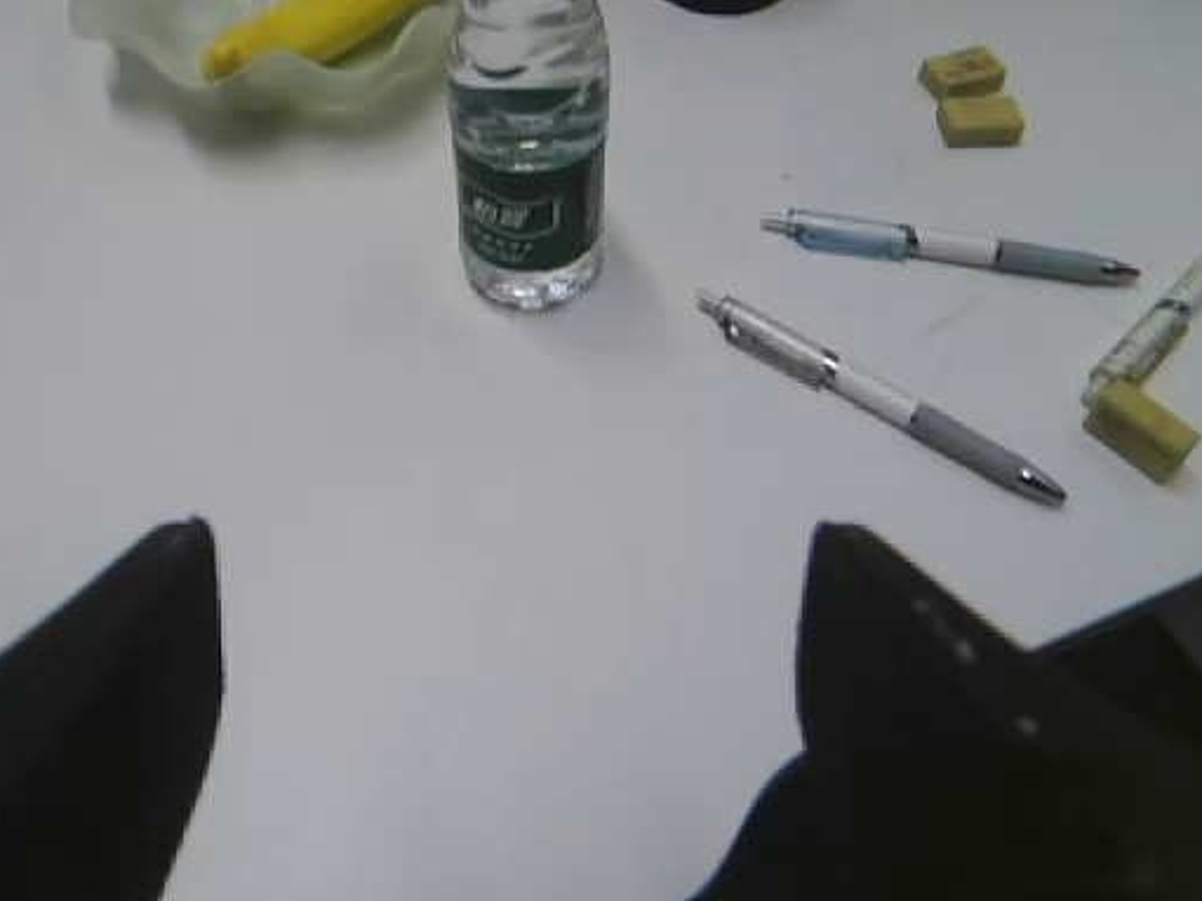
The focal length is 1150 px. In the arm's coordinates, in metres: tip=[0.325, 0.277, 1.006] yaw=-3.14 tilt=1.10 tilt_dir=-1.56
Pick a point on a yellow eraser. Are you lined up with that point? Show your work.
Yellow eraser: at (1139, 429)
Where the gripper would land if lowered vertically: below the picture
Gap right in the picture ~ 0.218 m
Gap up in the picture ~ 0.176 m
Picture right, in the arm's axes = (cos(yaw), sin(yaw)) = (cos(-3.14), sin(-3.14)) = (-1.000, -0.002)
Picture up, in the arm's axes = (-sin(yaw), cos(yaw)) = (0.002, -1.000)
Move = gap right * picture right + gap up * picture up = 0.218 * (-1.000, -0.002) + 0.176 * (0.002, -1.000) = (-0.218, -0.176) m
Goal = tip + move = (0.325, 0.277) + (-0.218, -0.176) = (0.107, 0.101) m
Length of the move = sqrt((-0.218)**2 + (-0.176)**2) = 0.280 m
Lined up (within 0.02 m)? 0.280 >= 0.02, so no
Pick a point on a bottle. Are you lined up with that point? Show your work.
Bottle: at (532, 41)
Where the gripper would land if lowered vertically: below the picture
Gap right in the picture ~ 0.010 m
Gap up in the picture ~ 0.252 m
Picture right, in the arm's axes = (cos(yaw), sin(yaw)) = (cos(-3.14), sin(-3.14)) = (-1.000, -0.002)
Picture up, in the arm's axes = (-sin(yaw), cos(yaw)) = (0.002, -1.000)
Move = gap right * picture right + gap up * picture up = 0.010 * (-1.000, -0.002) + 0.252 * (0.002, -1.000) = (-0.009, -0.252) m
Goal = tip + move = (0.325, 0.277) + (-0.009, -0.252) = (0.316, 0.025) m
Length of the move = sqrt((-0.009)**2 + (-0.252)**2) = 0.252 m
Lined up (within 0.02 m)? 0.252 >= 0.02, so no
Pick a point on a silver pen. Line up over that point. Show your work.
Silver pen: at (746, 325)
Where the gripper would land if lowered vertically: below the picture
Gap right in the picture ~ 0.095 m
Gap up in the picture ~ 0.230 m
Picture right, in the arm's axes = (cos(yaw), sin(yaw)) = (cos(-3.14), sin(-3.14)) = (-1.000, -0.002)
Picture up, in the arm's axes = (-sin(yaw), cos(yaw)) = (0.002, -1.000)
Move = gap right * picture right + gap up * picture up = 0.095 * (-1.000, -0.002) + 0.230 * (0.002, -1.000) = (-0.095, -0.230) m
Goal = tip + move = (0.325, 0.277) + (-0.095, -0.230) = (0.230, 0.047) m
Length of the move = sqrt((-0.095)**2 + (-0.230)**2) = 0.249 m
Lined up before the move (within 0.02 m)? 0.249 >= 0.02, so no
